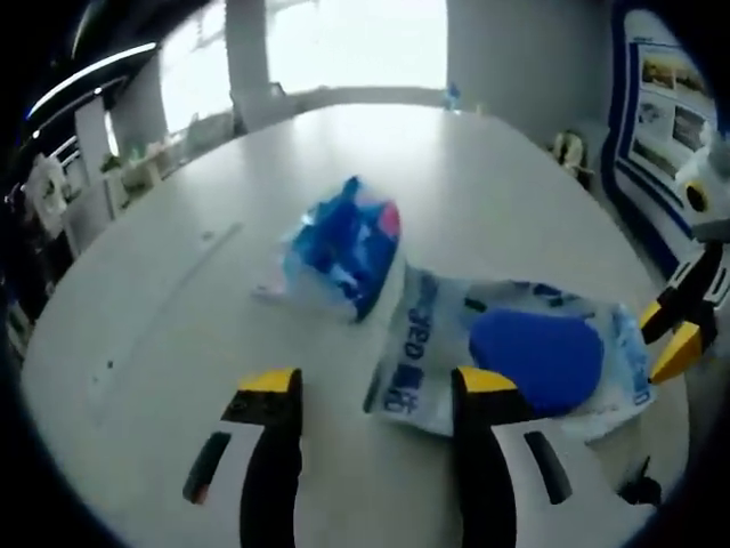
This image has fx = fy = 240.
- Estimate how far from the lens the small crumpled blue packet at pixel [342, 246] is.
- 19.5 centimetres
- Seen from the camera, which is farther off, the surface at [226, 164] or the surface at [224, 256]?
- the surface at [226, 164]
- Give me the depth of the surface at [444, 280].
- 16.5 centimetres
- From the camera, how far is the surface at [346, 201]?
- 21.5 centimetres
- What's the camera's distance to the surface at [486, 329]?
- 13.8 centimetres
